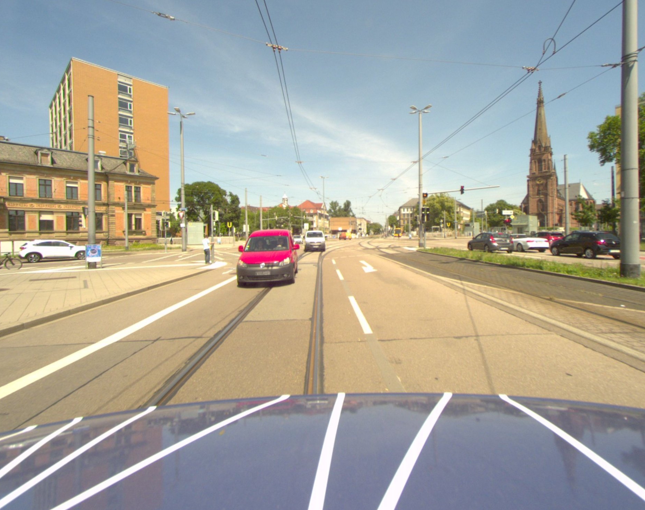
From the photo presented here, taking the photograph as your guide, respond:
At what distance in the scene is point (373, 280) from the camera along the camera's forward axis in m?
11.0

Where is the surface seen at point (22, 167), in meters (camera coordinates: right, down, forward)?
(-37.03, -10.93, 41.05)

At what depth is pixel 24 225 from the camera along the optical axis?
42.0 meters

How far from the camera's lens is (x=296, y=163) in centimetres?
1728

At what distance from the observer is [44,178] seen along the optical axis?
4262 centimetres

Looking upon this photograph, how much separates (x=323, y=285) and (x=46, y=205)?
4863cm

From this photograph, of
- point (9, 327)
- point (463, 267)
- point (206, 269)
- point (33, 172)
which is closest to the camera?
point (9, 327)

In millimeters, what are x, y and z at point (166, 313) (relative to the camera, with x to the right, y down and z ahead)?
(-3524, 1308, 7558)

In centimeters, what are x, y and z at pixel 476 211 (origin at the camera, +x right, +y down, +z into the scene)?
(3554, -996, 6953)

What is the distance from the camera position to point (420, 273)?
11683mm

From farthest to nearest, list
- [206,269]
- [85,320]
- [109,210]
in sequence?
[109,210]
[206,269]
[85,320]

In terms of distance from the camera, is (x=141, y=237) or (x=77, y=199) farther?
(x=141, y=237)

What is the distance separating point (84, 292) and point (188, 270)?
6.48 m

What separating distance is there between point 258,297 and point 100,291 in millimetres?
5110

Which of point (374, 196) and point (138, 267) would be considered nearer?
point (138, 267)

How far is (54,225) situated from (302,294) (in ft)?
161

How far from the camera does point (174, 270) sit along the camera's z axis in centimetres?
1632

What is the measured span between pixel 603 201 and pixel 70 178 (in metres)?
74.2

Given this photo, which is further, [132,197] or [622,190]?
[132,197]

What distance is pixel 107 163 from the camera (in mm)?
48488

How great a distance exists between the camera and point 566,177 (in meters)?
33.9

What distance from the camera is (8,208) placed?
4057 centimetres

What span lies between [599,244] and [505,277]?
9.14m
